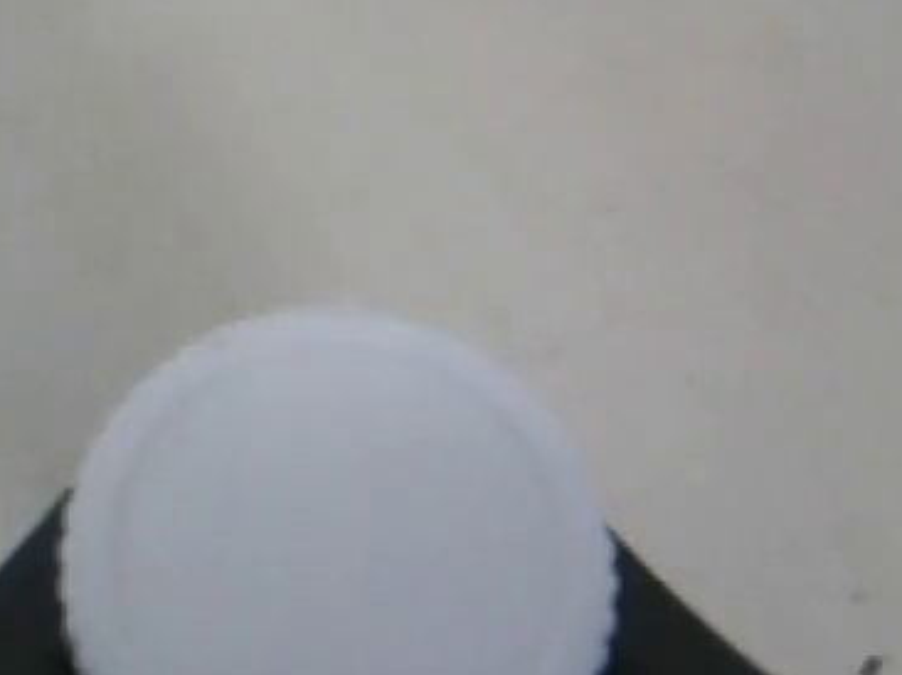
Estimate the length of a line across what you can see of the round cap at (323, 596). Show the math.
True span: about 3.3 cm
Endpoints: (60, 596), (614, 596)
Apparent span = 614 - 60 = 554 px
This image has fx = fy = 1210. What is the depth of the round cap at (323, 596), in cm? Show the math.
Distance from the camera = focal length * true span / apparent span = 1210 * 3.3 / 554 = 7.2 cm
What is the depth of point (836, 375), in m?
0.158
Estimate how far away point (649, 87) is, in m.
0.186
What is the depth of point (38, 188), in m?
0.184
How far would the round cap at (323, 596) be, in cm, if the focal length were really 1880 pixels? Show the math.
Distance from the camera = focal length * true span / apparent span = 1880 * 3.3 / 554 = 11.2 cm
